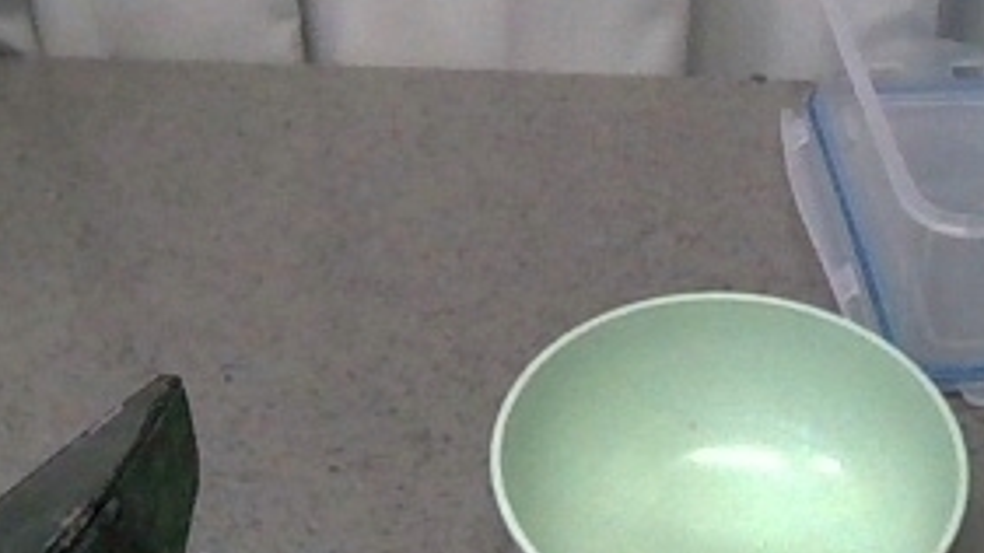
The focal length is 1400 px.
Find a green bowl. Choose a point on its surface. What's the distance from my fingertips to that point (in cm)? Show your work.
Where the fingertips would meet: pixel (737, 410), depth ~ 10.0 cm
Green bowl: pixel (733, 474), depth ~ 45.2 cm
Forward = object depth - fingertip depth = 45.2 - 10.0 = 35.2 cm
Right of the fingertips ~ 2.6 cm
Down from the fingertips ~ 10.0 cm
Distance = sqrt(forward**2 + right**2 + down**2) = sqrt(35.2**2 + 2.6**2 + 10.0**2) = 36.7 cm
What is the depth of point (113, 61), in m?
0.720
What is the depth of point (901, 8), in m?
0.682
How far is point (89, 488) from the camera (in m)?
0.085
